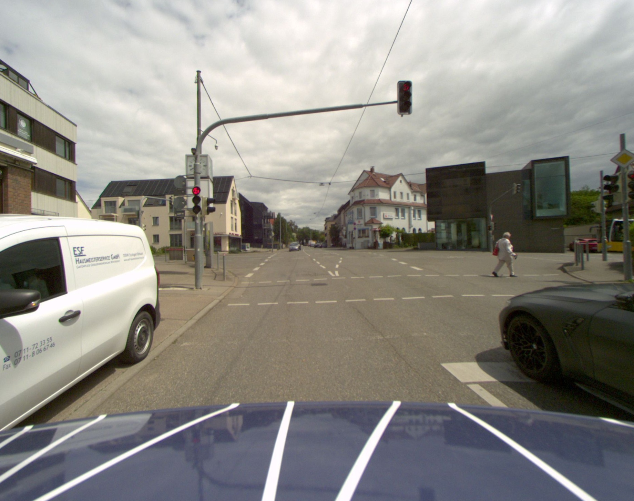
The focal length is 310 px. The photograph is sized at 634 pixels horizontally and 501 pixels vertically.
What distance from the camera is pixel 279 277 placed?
13.4 metres

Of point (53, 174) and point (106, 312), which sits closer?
point (106, 312)

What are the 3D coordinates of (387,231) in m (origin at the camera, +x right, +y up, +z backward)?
(10.36, 2.89, -47.68)

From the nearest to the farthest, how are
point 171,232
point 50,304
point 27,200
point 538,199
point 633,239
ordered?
point 50,304 → point 27,200 → point 633,239 → point 538,199 → point 171,232

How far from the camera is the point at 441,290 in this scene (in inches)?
375

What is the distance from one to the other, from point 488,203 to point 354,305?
33963 millimetres

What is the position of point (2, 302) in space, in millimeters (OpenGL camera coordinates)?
(-2473, -410, -2273)

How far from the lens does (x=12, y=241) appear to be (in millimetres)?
2394

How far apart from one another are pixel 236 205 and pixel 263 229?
38.2ft

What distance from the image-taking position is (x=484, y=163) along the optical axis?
3600cm

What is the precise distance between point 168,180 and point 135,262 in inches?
2132

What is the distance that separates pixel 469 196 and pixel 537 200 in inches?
243

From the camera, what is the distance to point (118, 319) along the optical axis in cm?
334

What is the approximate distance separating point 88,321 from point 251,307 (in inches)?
200

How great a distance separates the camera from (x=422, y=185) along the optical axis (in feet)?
207

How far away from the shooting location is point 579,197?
46.0m

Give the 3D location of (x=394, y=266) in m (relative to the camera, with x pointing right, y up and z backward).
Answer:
(3.93, -0.84, -16.69)

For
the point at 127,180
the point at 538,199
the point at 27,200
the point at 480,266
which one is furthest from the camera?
the point at 127,180

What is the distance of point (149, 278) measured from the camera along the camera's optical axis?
426 centimetres

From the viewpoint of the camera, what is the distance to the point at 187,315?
676cm

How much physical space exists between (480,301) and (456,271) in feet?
23.7

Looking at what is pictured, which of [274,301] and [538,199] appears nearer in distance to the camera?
[274,301]

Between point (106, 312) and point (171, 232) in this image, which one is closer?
point (106, 312)
